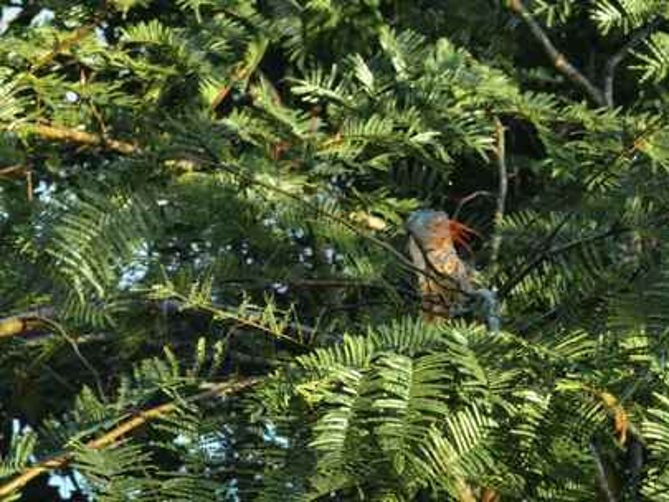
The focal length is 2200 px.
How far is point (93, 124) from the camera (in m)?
3.333
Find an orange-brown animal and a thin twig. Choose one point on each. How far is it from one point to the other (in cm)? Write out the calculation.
Orange-brown animal: at (438, 261), depth ≈ 282.9 cm
Thin twig: at (501, 190), depth ≈ 299.9 cm
Gap in the image plane ≈ 12.8 cm
Depth gap = 299.9 - 282.9 = 17.0 cm
Straight-line distance = √(gap in the image plane² + depth gap²) = √(12.8² + 17.0²) = 21.3 cm
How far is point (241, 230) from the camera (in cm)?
289.6
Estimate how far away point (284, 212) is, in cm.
285.7
